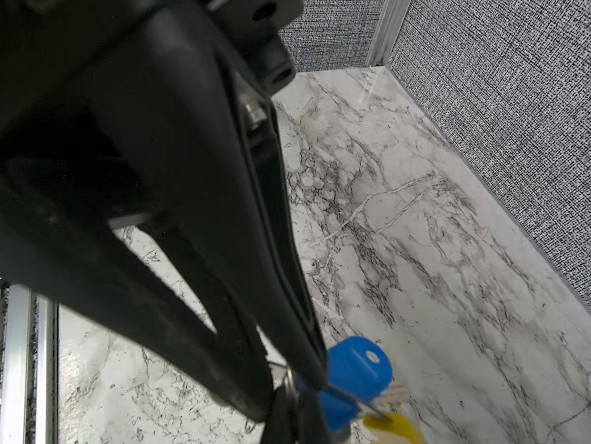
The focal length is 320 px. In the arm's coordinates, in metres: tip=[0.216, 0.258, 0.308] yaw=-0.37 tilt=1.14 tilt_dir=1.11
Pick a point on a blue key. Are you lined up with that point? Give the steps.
Blue key: at (361, 368)
Where the gripper would land if it went straight down: (295, 404)
Gap right in the picture ≈ 0.029 m
Gap up in the picture ≈ 0.016 m
Picture right, in the arm's axes = (cos(yaw), sin(yaw)) = (cos(-0.37), sin(-0.37)) = (0.932, -0.362)
Picture up, in the arm's axes = (-sin(yaw), cos(yaw)) = (0.362, 0.932)
Move = gap right * picture right + gap up * picture up = 0.029 * (0.932, -0.362) + 0.016 * (0.362, 0.932) = (0.033, 0.004) m
Target = tip + move = (0.216, 0.258) + (0.033, 0.004) = (0.249, 0.262) m
Distance to move = sqrt(0.033^2 + 0.004^2) = 0.033 m
Lined up (within 0.02 m)? 0.033 >= 0.02, so no
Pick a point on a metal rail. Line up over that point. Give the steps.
Metal rail: at (20, 394)
Where the gripper would land if it went straight down: (295, 404)
Gap right in the picture ≈ -0.227 m
Gap up in the picture ≈ 0.056 m
Picture right, in the arm's axes = (cos(yaw), sin(yaw)) = (cos(-0.37), sin(-0.37)) = (0.932, -0.362)
Picture up, in the arm's axes = (-sin(yaw), cos(yaw)) = (0.362, 0.932)
Move = gap right * picture right + gap up * picture up = -0.227 * (0.932, -0.362) + 0.056 * (0.362, 0.932) = (-0.191, 0.134) m
Target = tip + move = (0.216, 0.258) + (-0.191, 0.134) = (0.025, 0.392) m
Distance to move = sqrt((-0.191)^2 + 0.134^2) = 0.233 m
Lined up before the move (within 0.02 m)? 0.233 >= 0.02, so no
